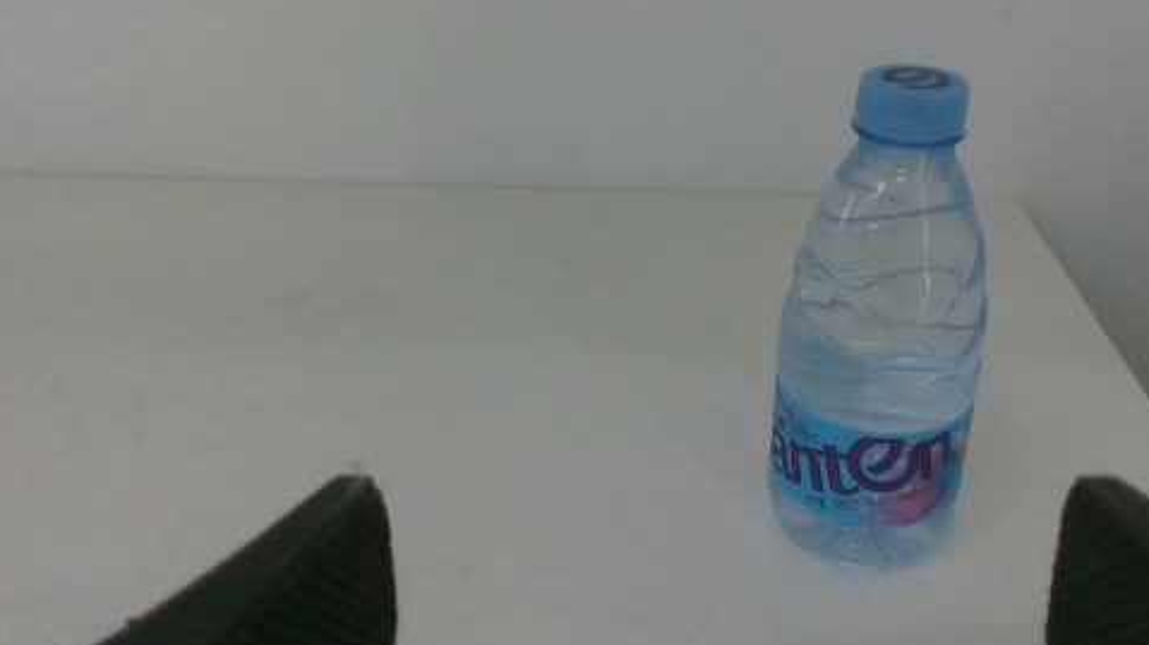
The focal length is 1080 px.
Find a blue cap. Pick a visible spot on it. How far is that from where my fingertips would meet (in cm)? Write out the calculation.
Where the fingertips would meet: at (726, 555), depth: about 11.9 cm
Blue cap: at (915, 97), depth: about 30.5 cm
Forward = object depth - fingertip depth = 30.5 - 11.9 = 18.6 cm
Right of the fingertips: about 6.3 cm
Down from the fingertips: about -7.9 cm
Distance = sqrt(forward^2 + right^2 + down^2) = sqrt(18.6^2 + 6.3^2 + (-7.9)^2) = 21.2 cm
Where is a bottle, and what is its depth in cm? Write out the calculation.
Pixel: (883, 327)
Edges: (854, 567), (913, 65)
Size in pixels = sqrt((913 - 854)^2 + (567 - 65)^2) = 505 px
Actual size: about 16.8 cm
Distance from the camera = focal length * actual size / size in pixels = 1080 * 16.8 / 505 = 35.9 cm
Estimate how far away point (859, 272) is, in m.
0.327
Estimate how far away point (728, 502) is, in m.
0.407
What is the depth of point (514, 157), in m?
0.659
